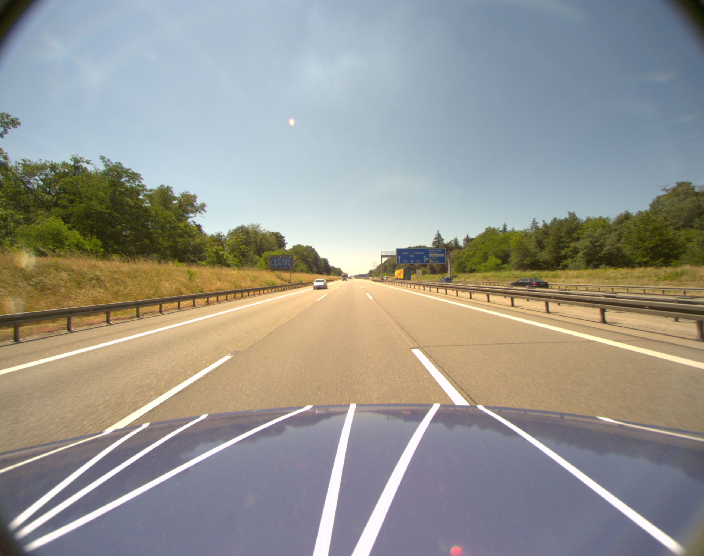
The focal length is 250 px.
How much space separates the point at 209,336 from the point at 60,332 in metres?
5.75

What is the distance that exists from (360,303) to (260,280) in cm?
2054

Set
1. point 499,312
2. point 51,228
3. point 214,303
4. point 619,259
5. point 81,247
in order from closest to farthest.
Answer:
point 499,312 < point 214,303 < point 51,228 < point 81,247 < point 619,259

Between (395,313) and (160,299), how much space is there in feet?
45.5

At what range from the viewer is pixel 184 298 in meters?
14.2

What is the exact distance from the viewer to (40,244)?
19.3 meters

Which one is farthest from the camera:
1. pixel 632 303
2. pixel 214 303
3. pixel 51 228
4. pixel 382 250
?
pixel 382 250

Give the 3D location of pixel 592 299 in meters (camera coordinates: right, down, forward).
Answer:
(2.50, 0.19, 2.58)

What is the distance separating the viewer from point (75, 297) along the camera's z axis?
37.1ft

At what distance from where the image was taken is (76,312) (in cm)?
865

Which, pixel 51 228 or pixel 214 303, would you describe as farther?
pixel 51 228

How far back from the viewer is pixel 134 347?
6599 mm

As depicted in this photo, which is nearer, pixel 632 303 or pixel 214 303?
pixel 632 303

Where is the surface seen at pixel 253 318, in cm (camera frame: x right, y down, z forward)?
(-432, 163, 1071)

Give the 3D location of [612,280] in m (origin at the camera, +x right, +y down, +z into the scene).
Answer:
(2.56, -0.01, 2.44)

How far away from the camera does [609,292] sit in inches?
96.3

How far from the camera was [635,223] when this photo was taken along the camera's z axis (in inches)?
1432

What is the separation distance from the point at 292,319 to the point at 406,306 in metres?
5.78

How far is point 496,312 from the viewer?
32.9 ft

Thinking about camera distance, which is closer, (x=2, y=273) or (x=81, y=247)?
(x=2, y=273)

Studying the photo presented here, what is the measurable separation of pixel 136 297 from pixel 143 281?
8.83ft

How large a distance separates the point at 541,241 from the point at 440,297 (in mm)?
56370

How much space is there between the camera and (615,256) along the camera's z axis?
3498cm
